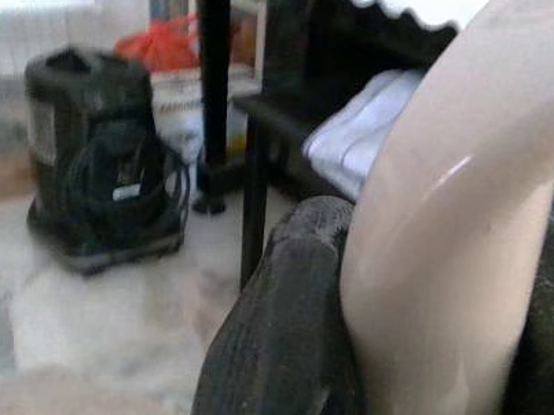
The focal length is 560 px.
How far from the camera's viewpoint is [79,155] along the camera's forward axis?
103.9 centimetres

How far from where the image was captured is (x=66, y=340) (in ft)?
3.430

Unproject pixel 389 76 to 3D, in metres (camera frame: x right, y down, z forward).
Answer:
(0.162, -0.188, 0.783)

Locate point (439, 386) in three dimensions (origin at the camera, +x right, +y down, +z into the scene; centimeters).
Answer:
(1.9, 2.1, 6.2)

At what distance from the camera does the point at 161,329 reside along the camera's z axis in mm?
1080

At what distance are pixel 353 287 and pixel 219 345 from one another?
0.017 meters

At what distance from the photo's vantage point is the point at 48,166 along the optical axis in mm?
1121

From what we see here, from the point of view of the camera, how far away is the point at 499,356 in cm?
6.0

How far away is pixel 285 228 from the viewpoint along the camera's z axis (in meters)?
0.080

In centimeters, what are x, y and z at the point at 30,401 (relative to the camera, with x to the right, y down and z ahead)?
(-39.6, 31.6, 93.9)

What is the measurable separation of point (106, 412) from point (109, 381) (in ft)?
0.200

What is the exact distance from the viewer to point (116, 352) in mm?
1027

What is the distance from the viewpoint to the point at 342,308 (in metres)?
0.064

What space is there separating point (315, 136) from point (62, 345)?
62.3 cm

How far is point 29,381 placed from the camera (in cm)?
96.9

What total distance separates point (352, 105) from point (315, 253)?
71.5cm

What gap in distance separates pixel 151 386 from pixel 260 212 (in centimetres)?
35.6

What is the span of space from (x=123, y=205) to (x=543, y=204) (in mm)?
1111
